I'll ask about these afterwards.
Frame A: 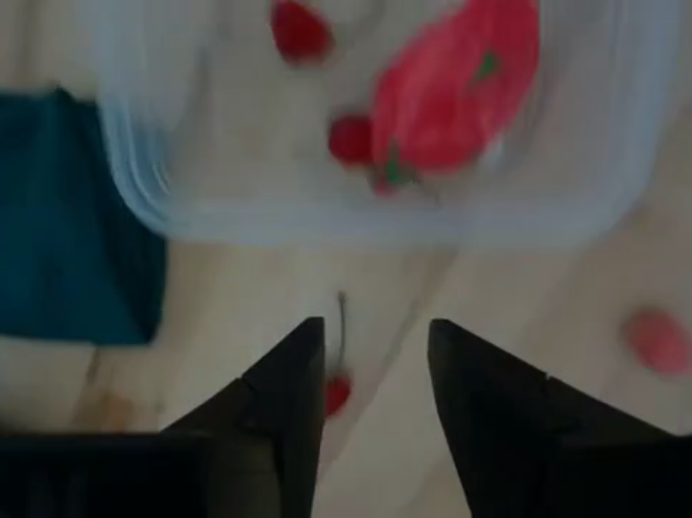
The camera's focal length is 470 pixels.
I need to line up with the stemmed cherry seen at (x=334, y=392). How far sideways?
1.0 cm to the left.
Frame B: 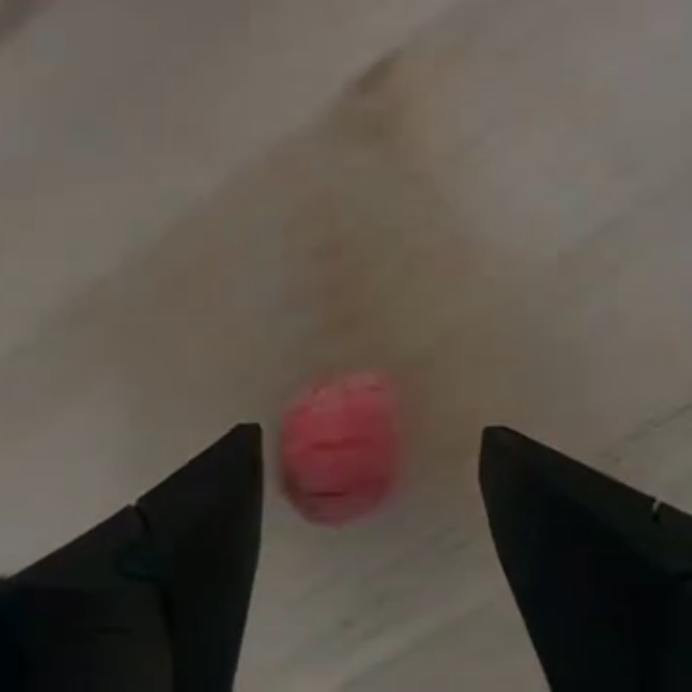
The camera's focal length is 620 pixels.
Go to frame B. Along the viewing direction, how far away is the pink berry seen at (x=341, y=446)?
11.1 cm.
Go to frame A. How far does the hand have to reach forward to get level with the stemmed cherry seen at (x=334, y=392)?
9.9 cm.
